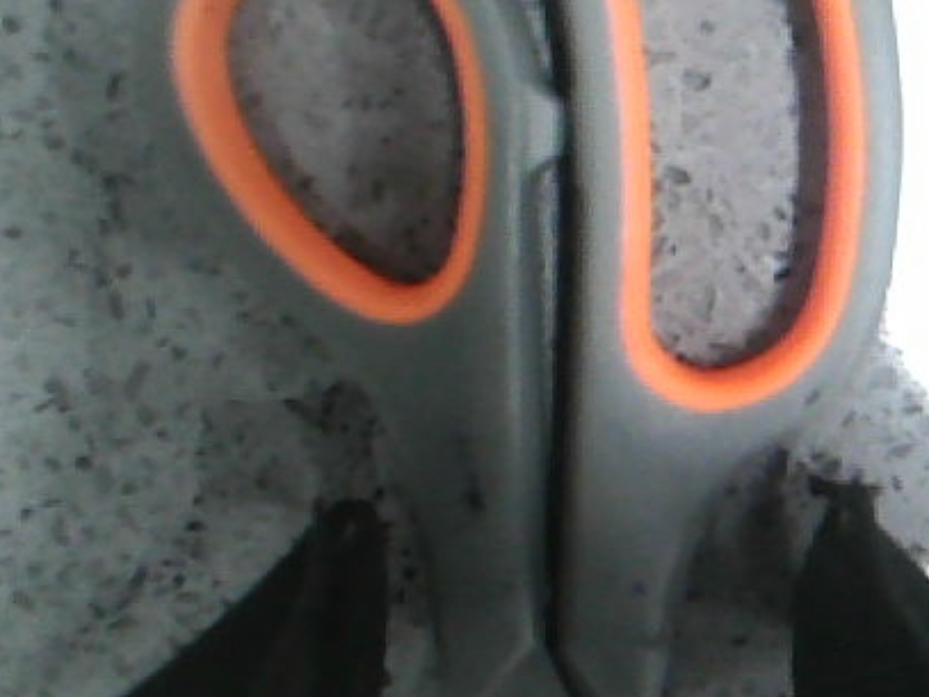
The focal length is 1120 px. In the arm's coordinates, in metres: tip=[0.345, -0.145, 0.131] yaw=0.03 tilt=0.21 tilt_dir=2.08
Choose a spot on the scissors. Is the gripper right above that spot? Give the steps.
Scissors: at (562, 469)
Where the gripper would land: (598, 557)
Offset right in the picture ~ -0.005 m
Offset up in the picture ~ 0.009 m
Picture right, in the arm's axes = (cos(yaw), sin(yaw)) = (cos(0.03), sin(0.03)) = (1.000, 0.030)
Picture up, in the arm's axes = (-sin(yaw), cos(yaw)) = (-0.030, 1.000)
Move = offset right * picture right + offset up * picture up = -0.005 * (1.000, 0.030) + 0.009 * (-0.030, 1.000) = (-0.005, 0.009) m
Target = tip + move = (0.345, -0.145) + (-0.005, 0.009) = (0.340, -0.136) m
Distance to move = sqrt((-0.005)**2 + 0.009**2) = 0.010 m
Lined up (within 0.02 m)? 0.010 < 0.02, so yes
